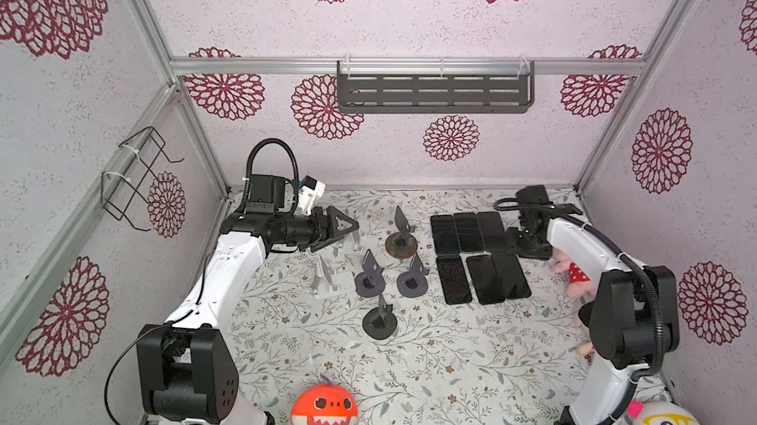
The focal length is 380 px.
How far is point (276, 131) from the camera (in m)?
1.116
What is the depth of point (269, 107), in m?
1.054
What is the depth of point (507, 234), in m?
0.891
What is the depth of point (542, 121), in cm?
110.5
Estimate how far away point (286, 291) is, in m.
0.999
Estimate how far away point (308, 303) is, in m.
0.975
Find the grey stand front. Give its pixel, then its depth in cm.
(374, 325), 92.3 cm
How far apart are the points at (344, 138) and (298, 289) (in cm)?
46.8
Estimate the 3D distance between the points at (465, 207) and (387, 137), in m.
0.329
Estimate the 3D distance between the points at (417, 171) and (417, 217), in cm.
17.3
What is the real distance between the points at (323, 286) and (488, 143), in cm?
65.9
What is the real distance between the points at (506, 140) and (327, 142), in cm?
54.6
